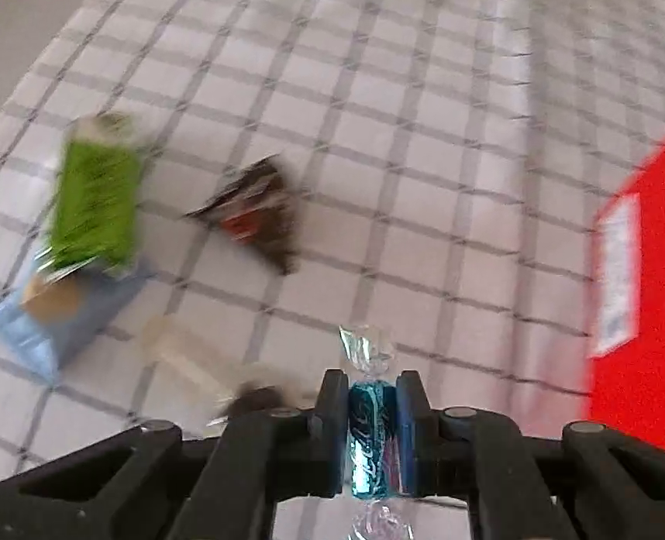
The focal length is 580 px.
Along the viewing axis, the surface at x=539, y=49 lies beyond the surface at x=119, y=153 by 5.4in.
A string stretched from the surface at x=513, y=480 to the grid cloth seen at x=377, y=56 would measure 15.0in.
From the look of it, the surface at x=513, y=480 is 2.9in from the camera.
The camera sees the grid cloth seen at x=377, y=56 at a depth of 16.0in.
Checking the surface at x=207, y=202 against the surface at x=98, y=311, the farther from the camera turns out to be the surface at x=207, y=202.
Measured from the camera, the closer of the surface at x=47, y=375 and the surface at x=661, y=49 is the surface at x=47, y=375.
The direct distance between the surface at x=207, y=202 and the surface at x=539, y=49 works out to 12.2in.
